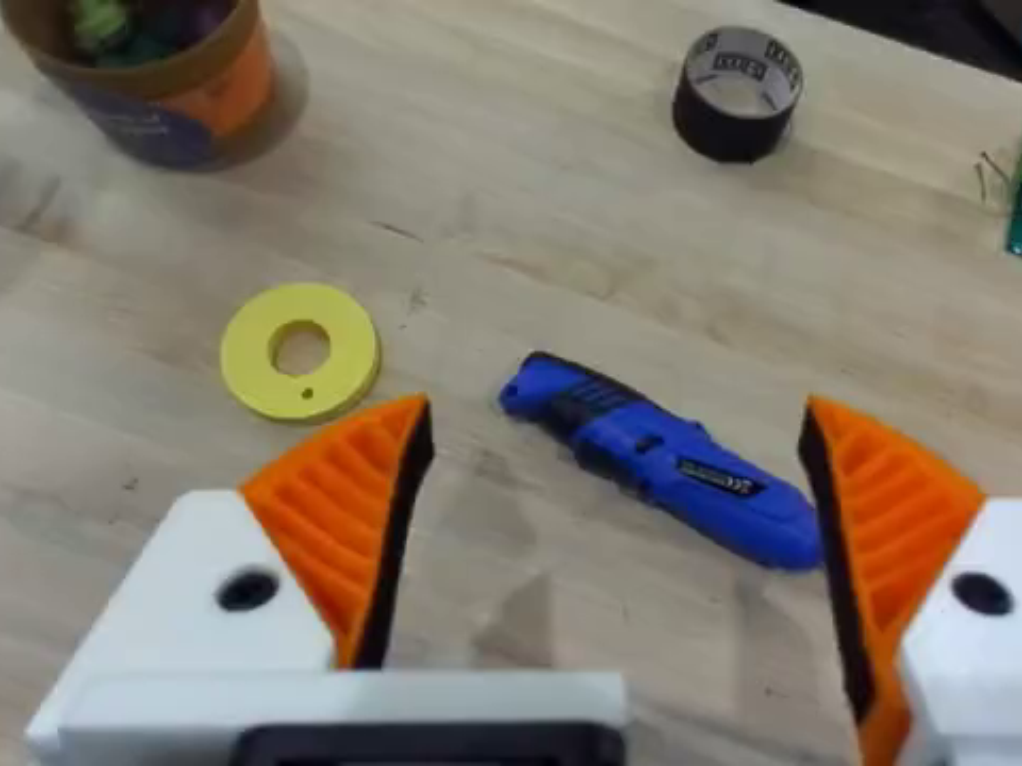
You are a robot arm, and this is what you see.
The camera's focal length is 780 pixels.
Would you mind estimating how wide the yellow disc seen at [290, 396] is? Round it.
About 4in.
Checking: how far is the yellow disc seen at [290, 396] from my camera right now? Round it.
About 18in.
